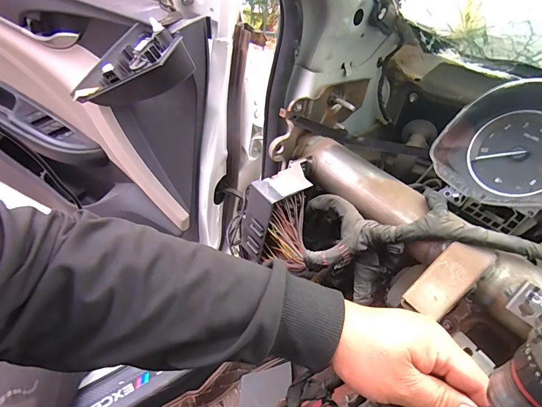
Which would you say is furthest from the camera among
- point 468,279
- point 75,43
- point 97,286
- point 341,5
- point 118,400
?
point 118,400

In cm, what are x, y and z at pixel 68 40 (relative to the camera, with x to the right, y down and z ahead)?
(-33.4, -26.8, 55.9)

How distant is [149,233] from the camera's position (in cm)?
30.1

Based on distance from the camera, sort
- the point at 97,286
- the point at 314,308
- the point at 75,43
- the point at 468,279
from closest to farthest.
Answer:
the point at 97,286 → the point at 314,308 → the point at 468,279 → the point at 75,43

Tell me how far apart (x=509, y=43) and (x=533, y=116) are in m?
0.127

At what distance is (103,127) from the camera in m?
0.591

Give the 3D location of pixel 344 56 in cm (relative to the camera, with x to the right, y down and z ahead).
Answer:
(10.6, -21.0, 48.6)

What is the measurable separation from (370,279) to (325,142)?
204mm

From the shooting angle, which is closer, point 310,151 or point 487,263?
point 487,263

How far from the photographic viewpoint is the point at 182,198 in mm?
720

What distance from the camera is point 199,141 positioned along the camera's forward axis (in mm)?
586

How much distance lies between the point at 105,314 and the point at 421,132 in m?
0.535

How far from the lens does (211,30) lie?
48.6cm

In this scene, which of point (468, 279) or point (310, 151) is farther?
point (310, 151)

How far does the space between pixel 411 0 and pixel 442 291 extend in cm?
35.0

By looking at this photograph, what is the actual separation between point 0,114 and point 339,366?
801mm

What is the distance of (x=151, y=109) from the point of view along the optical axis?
0.566m

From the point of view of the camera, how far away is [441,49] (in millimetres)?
551

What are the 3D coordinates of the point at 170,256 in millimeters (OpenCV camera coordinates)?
(-86, 45, 290)

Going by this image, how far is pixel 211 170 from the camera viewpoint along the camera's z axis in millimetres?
624

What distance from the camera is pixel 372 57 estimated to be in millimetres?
522

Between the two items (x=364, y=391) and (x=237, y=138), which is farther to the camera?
(x=237, y=138)

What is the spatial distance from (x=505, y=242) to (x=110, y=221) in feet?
1.238
